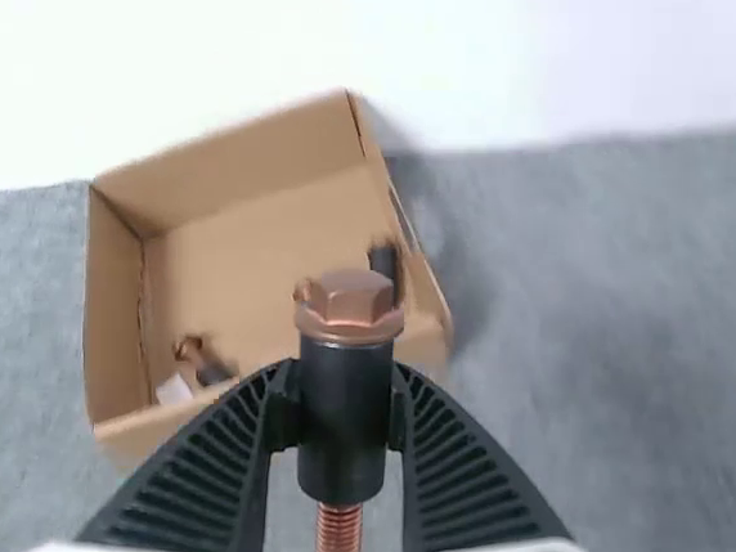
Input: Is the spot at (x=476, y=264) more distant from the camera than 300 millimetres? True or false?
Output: true
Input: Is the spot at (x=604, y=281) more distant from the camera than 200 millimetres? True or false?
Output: true
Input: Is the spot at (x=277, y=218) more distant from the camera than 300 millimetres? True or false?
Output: true
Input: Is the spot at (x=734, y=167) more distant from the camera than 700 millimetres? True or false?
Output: false
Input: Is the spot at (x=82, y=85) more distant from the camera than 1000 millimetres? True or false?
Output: false
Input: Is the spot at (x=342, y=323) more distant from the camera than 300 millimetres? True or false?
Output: false
